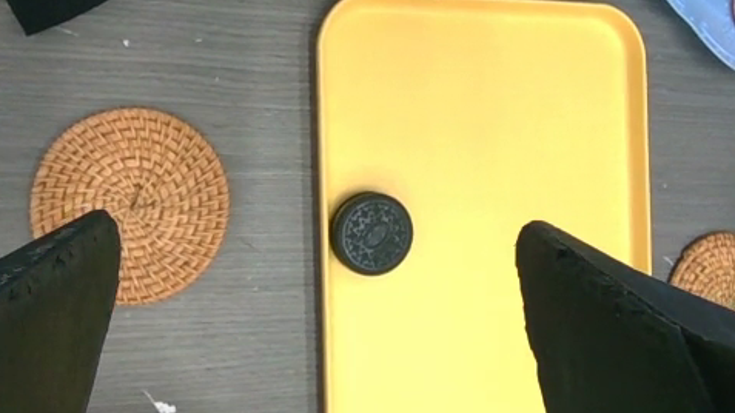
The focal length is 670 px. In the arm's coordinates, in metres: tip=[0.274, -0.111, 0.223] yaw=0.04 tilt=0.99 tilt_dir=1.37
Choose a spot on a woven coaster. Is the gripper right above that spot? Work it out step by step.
Woven coaster: pixel (131, 164)
Where the gripper would land: (188, 215)
Error right in the image ≈ -0.028 m
Error up in the image ≈ 0.025 m
Image right, in the arm's axes = (cos(yaw), sin(yaw)) = (cos(0.04), sin(0.04)) = (0.999, 0.040)
Image up, in the arm's axes = (-sin(yaw), cos(yaw)) = (-0.040, 0.999)
Move = error right · image right + error up · image up = -0.028 · (0.999, 0.040) + 0.025 · (-0.040, 0.999) = (-0.029, 0.024) m
Goal = tip + move = (0.274, -0.111) + (-0.029, 0.024) = (0.245, -0.087) m
Distance to move = √((-0.029)² + 0.024²) = 0.038 m
Lined up (within 0.02 m)? 0.038 ≥ 0.02, so no
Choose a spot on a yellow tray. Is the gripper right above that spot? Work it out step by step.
Yellow tray: pixel (481, 93)
Where the gripper would land: (188, 215)
Error right in the image ≈ 0.172 m
Error up in the image ≈ 0.071 m
Image right, in the arm's axes = (cos(yaw), sin(yaw)) = (cos(0.04), sin(0.04)) = (0.999, 0.040)
Image up, in the arm's axes = (-sin(yaw), cos(yaw)) = (-0.040, 0.999)
Move = error right · image right + error up · image up = 0.172 · (0.999, 0.040) + 0.071 · (-0.040, 0.999) = (0.169, 0.078) m
Goal = tip + move = (0.274, -0.111) + (0.169, 0.078) = (0.443, -0.033) m
Distance to move = √(0.169² + 0.078²) = 0.186 m
Lined up (within 0.02 m)? 0.186 ≥ 0.02, so no
